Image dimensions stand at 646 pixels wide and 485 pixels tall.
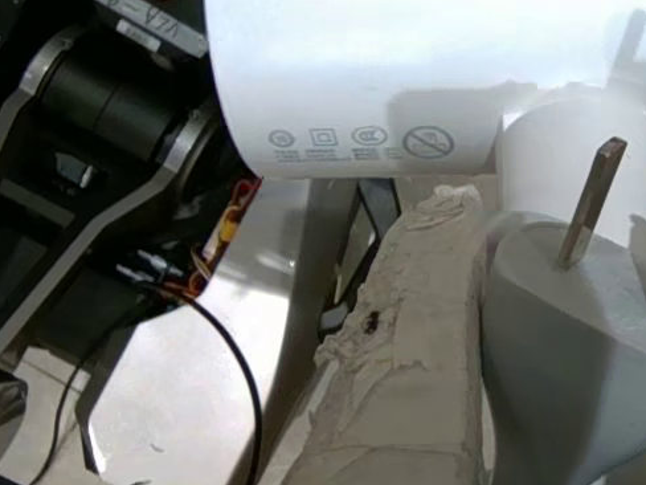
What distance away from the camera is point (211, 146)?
0.87 m

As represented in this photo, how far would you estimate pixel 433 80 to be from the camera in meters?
0.17

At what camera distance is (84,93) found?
0.86 meters

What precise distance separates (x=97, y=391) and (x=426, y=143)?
74.2 cm

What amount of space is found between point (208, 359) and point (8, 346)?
0.533ft

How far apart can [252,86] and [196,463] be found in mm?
719

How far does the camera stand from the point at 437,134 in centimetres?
17.7

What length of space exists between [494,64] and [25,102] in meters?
0.76

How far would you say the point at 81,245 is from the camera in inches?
33.20

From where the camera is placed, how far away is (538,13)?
0.16 meters

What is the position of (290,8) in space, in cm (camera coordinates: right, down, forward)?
(-0.6, -4.6, 17.5)

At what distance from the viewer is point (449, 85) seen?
0.564 ft

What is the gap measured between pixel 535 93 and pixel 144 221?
2.435 ft

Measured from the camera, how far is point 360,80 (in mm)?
177

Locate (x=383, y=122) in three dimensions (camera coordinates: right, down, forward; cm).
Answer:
(1.3, -2.5, 18.0)

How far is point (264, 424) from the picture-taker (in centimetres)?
84.4

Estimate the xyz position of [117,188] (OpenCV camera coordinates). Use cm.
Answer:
(-18.5, -4.9, 86.4)
